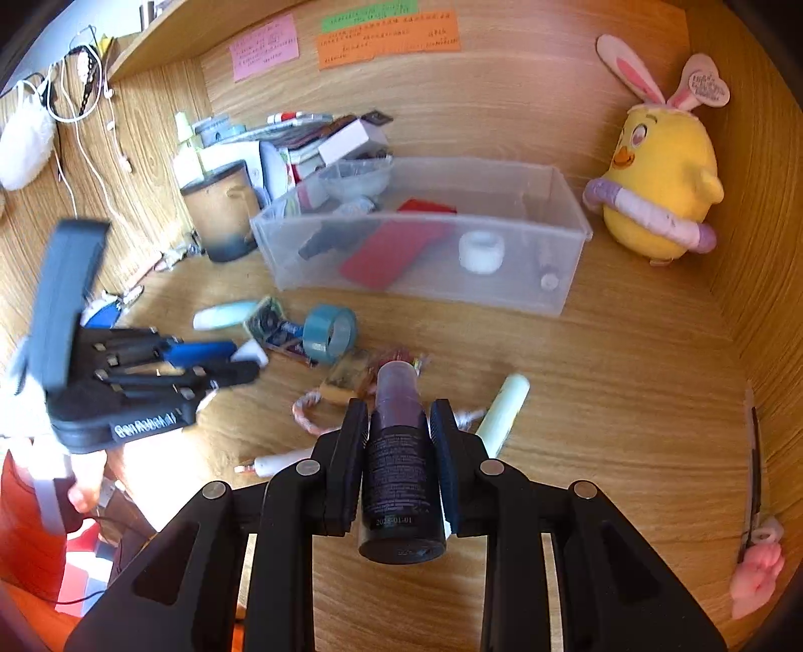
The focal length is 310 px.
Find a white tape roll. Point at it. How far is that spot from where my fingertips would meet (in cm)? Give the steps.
Where the fingertips would meet: pixel (398, 418), depth ≈ 12.9 cm
White tape roll: pixel (481, 251), depth ≈ 19.6 cm
Forward = object depth - fingertip depth = 19.6 - 12.9 = 6.7 cm
Right of the fingertips ≈ 5.6 cm
Down from the fingertips ≈ -9.1 cm
Distance = sqrt(forward^2 + right^2 + down^2) = sqrt(6.7^2 + 5.6^2 + (-9.1)^2) = 12.6 cm
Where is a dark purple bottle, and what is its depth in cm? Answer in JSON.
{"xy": [399, 467], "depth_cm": 8.7}
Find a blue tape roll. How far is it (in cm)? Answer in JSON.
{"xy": [331, 334], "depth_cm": 19.0}
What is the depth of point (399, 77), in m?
0.318
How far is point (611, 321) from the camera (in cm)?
20.4
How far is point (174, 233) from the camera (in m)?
0.435
